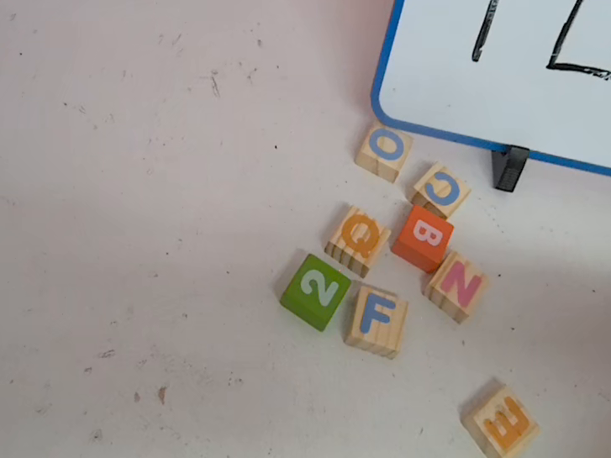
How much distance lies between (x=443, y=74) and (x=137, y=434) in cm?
26.9

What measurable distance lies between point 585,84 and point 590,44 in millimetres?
24

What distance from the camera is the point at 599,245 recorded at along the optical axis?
1.288 feet

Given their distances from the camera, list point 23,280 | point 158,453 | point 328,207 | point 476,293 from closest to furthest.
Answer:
point 158,453
point 23,280
point 476,293
point 328,207

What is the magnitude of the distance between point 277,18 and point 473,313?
251 millimetres

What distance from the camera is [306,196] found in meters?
0.364

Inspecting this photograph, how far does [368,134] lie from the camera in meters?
0.380

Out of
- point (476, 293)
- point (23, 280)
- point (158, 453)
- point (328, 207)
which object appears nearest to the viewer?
point (158, 453)

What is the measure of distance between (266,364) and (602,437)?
20.2cm

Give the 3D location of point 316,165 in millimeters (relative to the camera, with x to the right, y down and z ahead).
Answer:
(7, -39, 377)

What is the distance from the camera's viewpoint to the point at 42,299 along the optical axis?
0.302 m

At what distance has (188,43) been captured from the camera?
15.97 inches

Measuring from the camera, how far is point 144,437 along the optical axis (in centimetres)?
28.0

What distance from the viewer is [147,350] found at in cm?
30.0

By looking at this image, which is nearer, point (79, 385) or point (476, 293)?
point (79, 385)

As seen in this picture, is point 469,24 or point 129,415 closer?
point 129,415

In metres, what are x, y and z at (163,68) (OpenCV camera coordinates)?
(-0.097, -0.102, 0.391)

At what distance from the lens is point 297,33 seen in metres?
0.431

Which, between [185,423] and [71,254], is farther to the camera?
[71,254]

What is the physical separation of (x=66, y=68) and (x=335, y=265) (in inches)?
8.37

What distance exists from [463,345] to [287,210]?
0.132m

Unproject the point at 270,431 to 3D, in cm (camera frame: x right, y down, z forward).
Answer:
(-1.8, 9.9, 29.3)

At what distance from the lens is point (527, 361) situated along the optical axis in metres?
0.340
